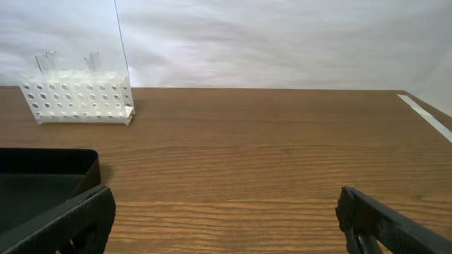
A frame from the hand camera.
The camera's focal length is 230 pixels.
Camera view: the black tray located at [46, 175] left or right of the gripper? left
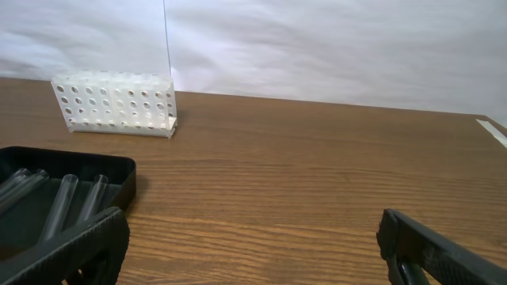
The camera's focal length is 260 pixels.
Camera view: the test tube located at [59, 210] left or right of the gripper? left
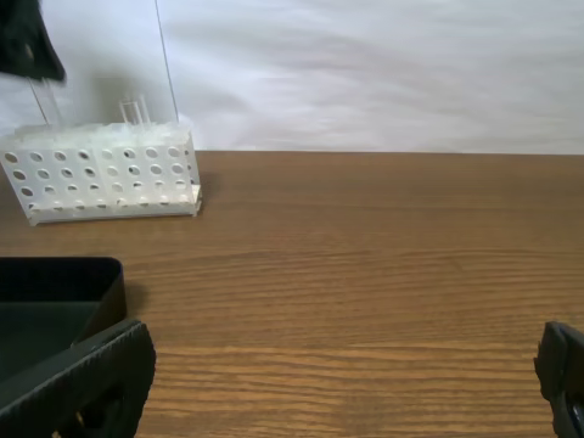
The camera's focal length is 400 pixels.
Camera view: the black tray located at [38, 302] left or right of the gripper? left
